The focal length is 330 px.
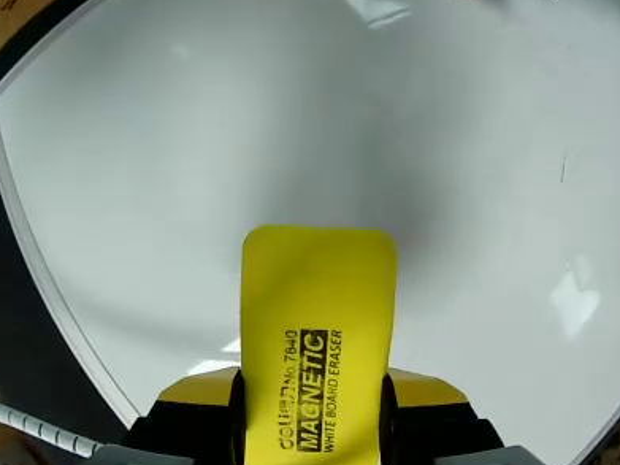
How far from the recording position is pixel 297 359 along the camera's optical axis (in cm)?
9.8

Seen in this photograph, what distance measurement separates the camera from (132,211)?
175 millimetres

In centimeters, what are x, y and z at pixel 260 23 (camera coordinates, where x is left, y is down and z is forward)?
(3.1, -13.2, 18.1)

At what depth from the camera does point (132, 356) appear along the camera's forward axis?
0.565 feet

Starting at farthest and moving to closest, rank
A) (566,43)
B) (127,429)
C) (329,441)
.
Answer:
(566,43) → (127,429) → (329,441)

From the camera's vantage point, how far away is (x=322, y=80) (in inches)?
7.15

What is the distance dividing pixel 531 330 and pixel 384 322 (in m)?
0.162

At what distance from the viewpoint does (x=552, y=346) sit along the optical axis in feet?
0.611

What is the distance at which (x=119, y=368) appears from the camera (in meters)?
0.171

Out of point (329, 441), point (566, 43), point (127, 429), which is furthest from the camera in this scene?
point (566, 43)

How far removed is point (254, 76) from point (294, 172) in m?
0.063

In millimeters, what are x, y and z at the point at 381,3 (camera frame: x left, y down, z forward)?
(-48, -155, 185)

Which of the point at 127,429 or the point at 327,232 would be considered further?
the point at 127,429

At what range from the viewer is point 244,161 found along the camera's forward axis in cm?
17.9

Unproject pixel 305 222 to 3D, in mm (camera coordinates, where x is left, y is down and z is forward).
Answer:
(3, -5, 182)

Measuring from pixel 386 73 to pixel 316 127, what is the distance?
57 millimetres

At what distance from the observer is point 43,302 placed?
16.9 cm

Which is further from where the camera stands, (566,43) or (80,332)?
(566,43)

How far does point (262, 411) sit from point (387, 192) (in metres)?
0.133

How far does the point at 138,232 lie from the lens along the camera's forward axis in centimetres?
17.5

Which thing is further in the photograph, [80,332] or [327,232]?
[80,332]

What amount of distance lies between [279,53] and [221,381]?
178mm

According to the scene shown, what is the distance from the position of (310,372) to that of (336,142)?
12.7 centimetres
